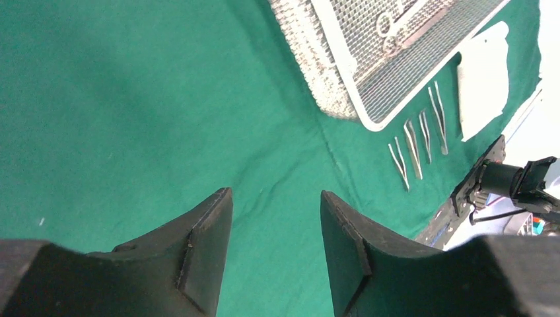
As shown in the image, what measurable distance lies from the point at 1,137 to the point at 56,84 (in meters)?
0.047

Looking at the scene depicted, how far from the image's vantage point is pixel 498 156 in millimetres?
600

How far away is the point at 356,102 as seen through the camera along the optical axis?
25.2 centimetres

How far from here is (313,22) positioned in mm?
229

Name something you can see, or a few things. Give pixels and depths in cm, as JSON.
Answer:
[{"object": "white packet", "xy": [485, 80], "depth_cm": 44.2}]

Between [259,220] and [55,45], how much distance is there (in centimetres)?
22.4

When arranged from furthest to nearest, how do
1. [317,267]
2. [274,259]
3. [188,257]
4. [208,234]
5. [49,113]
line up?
[317,267] → [274,259] → [49,113] → [208,234] → [188,257]

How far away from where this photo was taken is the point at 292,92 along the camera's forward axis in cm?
29.3

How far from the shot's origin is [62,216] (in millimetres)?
207

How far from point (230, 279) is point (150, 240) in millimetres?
246

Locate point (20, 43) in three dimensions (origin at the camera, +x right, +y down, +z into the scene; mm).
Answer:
(-161, -73, 176)

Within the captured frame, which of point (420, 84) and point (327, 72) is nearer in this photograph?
point (327, 72)

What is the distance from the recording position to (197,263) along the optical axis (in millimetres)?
84

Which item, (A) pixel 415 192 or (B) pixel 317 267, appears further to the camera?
(A) pixel 415 192

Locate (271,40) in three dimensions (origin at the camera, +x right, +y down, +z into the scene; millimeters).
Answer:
(-8, -113, 268)

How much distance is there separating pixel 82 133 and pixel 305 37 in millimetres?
192

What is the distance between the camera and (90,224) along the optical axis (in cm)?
21.8

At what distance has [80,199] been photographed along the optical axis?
211 millimetres
